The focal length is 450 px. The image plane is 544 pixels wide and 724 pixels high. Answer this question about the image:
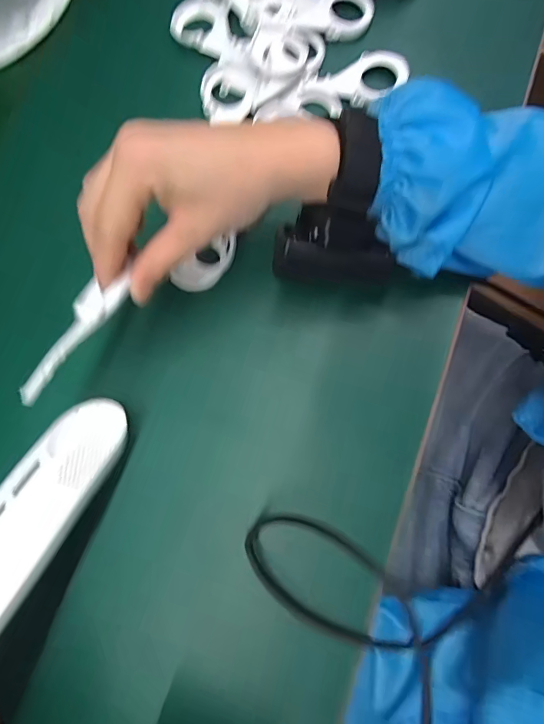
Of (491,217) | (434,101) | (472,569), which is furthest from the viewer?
(472,569)

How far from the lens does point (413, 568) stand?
44.0cm

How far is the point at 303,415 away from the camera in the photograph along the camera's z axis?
1.148 ft

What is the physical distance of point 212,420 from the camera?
0.34m

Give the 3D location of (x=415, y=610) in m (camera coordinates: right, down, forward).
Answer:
(0.118, 0.197, 0.388)

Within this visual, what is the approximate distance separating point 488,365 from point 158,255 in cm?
37.5

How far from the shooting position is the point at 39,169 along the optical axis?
0.41 m

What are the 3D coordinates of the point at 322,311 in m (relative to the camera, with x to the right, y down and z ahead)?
(0.038, -0.041, 0.330)

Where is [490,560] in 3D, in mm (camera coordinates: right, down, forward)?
(181, 160, 386)

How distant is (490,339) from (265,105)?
1.116ft

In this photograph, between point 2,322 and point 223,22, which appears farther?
point 2,322

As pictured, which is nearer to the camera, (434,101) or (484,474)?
(434,101)

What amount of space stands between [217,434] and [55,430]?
0.11 metres

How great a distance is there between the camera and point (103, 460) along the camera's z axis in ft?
0.97

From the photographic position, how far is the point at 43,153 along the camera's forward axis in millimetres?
403

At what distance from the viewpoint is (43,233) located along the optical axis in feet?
1.45

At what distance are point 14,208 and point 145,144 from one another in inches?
11.86

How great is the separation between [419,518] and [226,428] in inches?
9.15

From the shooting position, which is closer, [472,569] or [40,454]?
[40,454]

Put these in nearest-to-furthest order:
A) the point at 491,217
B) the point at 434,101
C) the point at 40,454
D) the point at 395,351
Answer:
the point at 434,101, the point at 491,217, the point at 40,454, the point at 395,351

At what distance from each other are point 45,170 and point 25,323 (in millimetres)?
155

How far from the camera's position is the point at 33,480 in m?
0.29

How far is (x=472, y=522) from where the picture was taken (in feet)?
1.26
